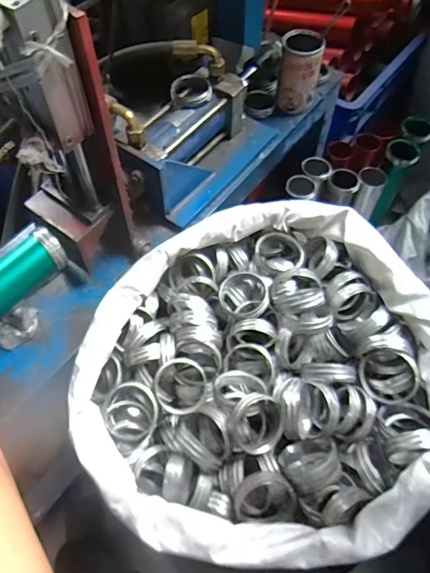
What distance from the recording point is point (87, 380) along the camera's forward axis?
1.521 feet

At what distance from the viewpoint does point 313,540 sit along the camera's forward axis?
0.393m

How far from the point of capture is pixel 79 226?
50.3 centimetres

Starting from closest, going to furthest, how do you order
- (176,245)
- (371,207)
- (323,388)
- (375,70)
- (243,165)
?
1. (323,388)
2. (176,245)
3. (243,165)
4. (371,207)
5. (375,70)

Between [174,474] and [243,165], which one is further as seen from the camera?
[243,165]

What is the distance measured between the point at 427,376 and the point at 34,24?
18.49 inches

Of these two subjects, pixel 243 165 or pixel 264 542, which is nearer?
pixel 264 542

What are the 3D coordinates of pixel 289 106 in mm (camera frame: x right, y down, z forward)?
(122, -297, 724)

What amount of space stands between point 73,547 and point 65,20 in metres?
0.860

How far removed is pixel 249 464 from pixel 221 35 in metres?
0.665

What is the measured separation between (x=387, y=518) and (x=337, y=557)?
57 mm

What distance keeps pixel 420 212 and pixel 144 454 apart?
2.772 feet

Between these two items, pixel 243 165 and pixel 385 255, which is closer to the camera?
pixel 385 255

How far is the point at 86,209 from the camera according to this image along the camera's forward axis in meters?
0.503

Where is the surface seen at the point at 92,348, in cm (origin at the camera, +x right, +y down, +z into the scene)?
(-13.6, 6.8, 47.8)

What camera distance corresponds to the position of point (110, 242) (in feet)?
1.923

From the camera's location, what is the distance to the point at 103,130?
0.418m

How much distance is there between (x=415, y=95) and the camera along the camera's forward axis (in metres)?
1.094

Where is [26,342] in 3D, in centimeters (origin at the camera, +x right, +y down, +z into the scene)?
(-23.1, 6.8, 52.6)

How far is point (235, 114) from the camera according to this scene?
0.660 metres

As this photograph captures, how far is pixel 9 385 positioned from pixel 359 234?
1.461 ft

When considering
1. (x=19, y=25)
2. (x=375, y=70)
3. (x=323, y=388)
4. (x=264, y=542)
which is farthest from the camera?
(x=375, y=70)

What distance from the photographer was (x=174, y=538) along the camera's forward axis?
0.403m
